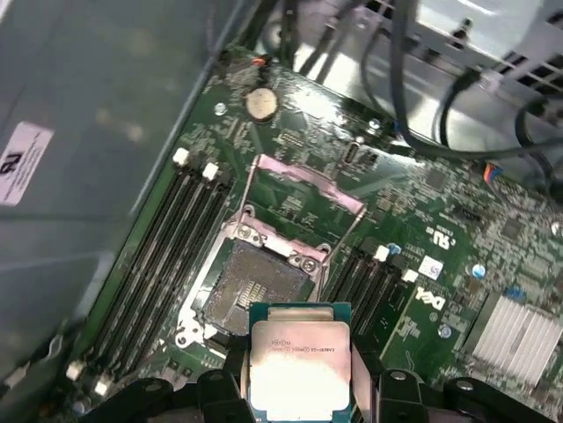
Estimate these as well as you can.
### Can you estimate how far the motherboard near (440, 203) is from the cpu near (299, 361)? Use a full sentence.
The distance from the cpu near (299, 361) to the motherboard near (440, 203) is 14.2 centimetres.

### What's the depth of the spot at (435, 264) in this frame? Use a full sentence.
The distance between the camera and the spot at (435, 264) comes out to 22.5 centimetres.

### Need to know if the cpu near (299, 361) is further from the camera than the open black socket near (251, 285). Yes or no?
no

